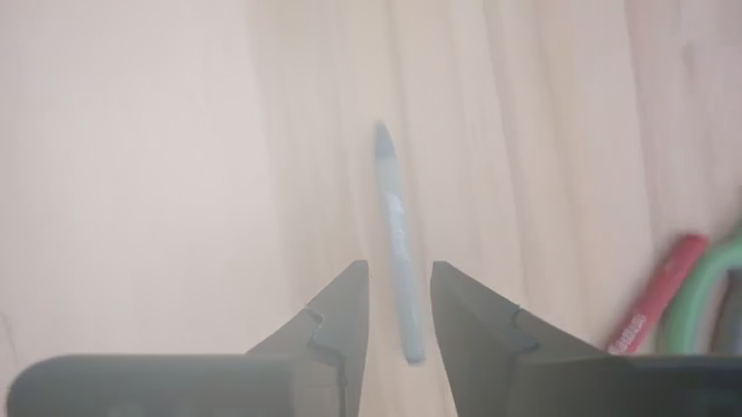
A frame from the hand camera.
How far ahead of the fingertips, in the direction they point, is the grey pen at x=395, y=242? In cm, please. 2.9
